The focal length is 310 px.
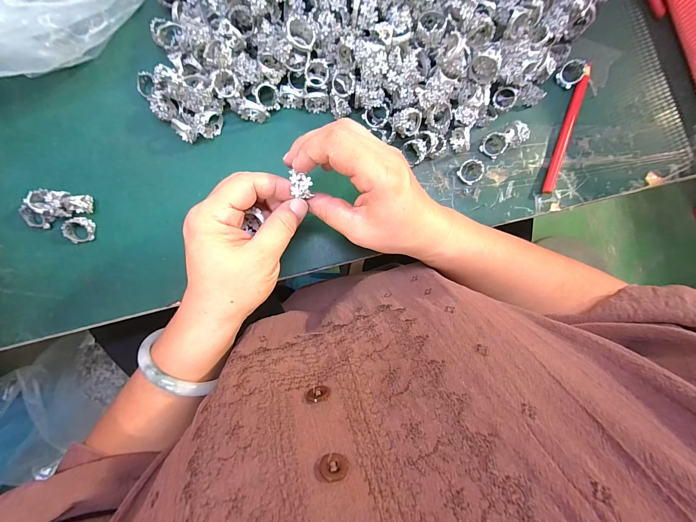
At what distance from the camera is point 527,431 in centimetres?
13.6

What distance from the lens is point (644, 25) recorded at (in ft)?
1.048

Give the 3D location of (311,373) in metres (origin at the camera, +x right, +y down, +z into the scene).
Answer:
(-0.022, 0.068, 0.185)

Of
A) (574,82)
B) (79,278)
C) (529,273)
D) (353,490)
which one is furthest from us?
(574,82)

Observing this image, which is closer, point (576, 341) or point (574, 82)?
point (576, 341)

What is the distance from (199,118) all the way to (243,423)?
0.247 meters

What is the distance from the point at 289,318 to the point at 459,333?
5.96 inches

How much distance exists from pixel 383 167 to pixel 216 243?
0.114 metres

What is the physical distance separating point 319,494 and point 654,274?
1551 mm

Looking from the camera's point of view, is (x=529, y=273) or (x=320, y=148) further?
(x=529, y=273)

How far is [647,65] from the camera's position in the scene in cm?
31.8

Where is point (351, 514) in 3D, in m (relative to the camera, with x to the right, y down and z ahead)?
(0.001, 0.106, 0.127)

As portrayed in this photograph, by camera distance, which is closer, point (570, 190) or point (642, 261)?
point (570, 190)

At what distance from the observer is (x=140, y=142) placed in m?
0.287

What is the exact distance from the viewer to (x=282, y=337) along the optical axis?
0.788 feet

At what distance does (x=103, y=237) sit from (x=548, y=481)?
359 millimetres

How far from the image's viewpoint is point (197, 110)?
0.888 feet

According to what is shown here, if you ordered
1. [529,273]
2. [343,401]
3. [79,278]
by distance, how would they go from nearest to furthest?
[343,401] < [529,273] < [79,278]

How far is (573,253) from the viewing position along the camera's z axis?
101.1cm

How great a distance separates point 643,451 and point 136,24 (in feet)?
1.534

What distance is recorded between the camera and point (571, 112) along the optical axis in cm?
30.8

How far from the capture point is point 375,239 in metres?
0.220

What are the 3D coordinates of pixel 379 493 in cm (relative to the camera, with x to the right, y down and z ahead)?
(1.4, 10.1, 13.3)
